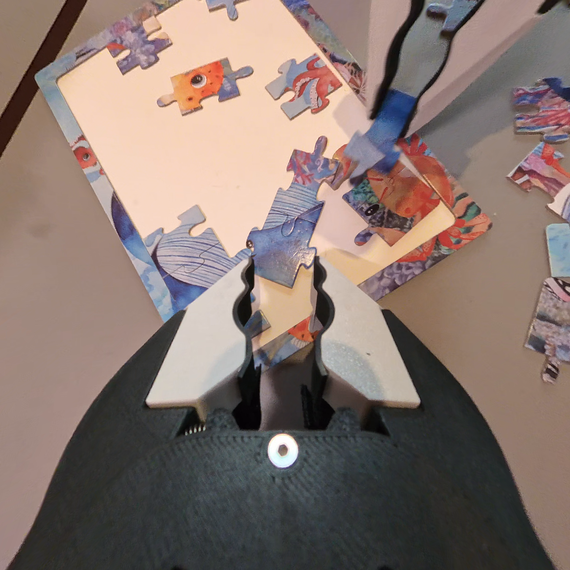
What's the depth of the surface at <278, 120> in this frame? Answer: Around 0.176 m
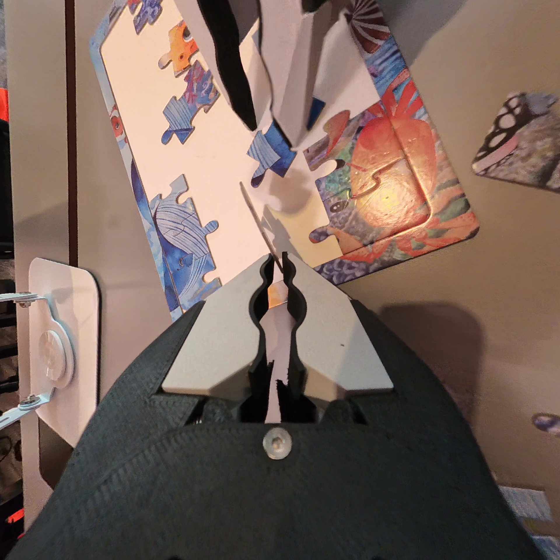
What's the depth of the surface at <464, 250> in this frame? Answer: Around 0.113 m
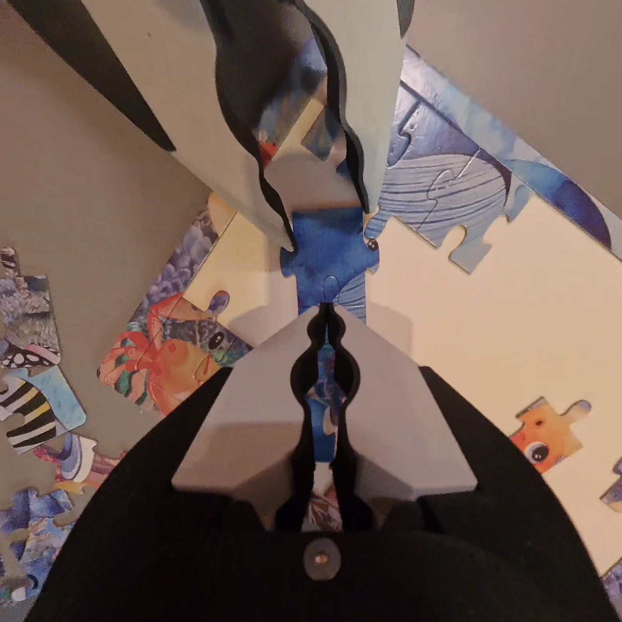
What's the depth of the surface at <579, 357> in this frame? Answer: Around 0.153 m
